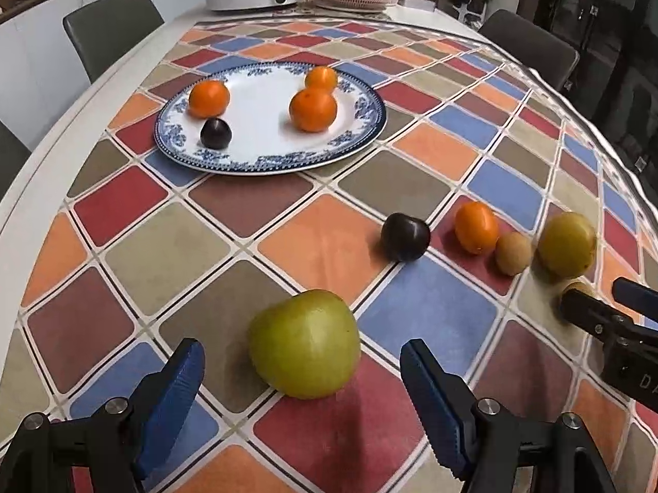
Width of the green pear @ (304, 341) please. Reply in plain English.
About 43 millimetres.
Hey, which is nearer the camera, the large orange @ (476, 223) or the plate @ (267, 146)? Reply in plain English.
The large orange is closest.
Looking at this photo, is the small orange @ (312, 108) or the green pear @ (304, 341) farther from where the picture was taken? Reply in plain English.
The small orange, I'd say.
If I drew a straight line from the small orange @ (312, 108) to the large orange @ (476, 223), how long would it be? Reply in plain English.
~151 millimetres
